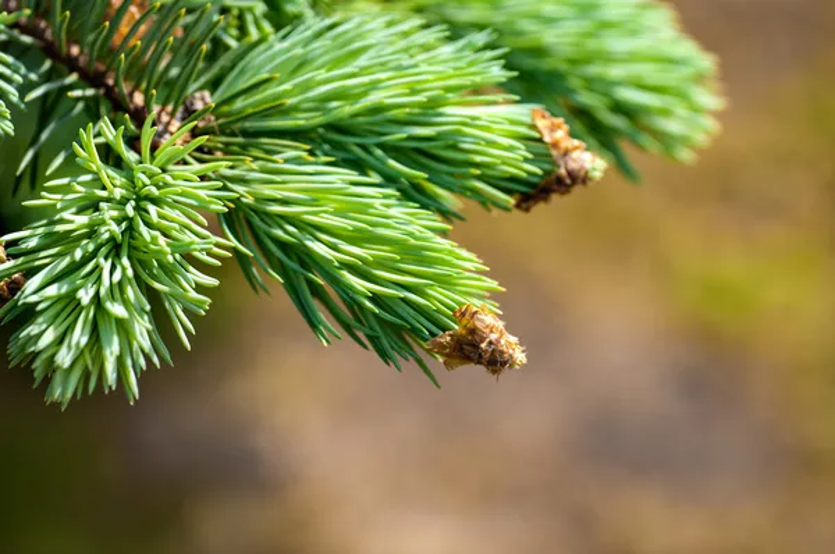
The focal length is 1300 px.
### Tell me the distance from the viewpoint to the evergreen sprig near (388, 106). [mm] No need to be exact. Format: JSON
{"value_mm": 203}

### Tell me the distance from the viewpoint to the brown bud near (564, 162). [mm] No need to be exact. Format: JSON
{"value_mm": 211}

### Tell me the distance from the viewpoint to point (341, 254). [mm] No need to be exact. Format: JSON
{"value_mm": 191}

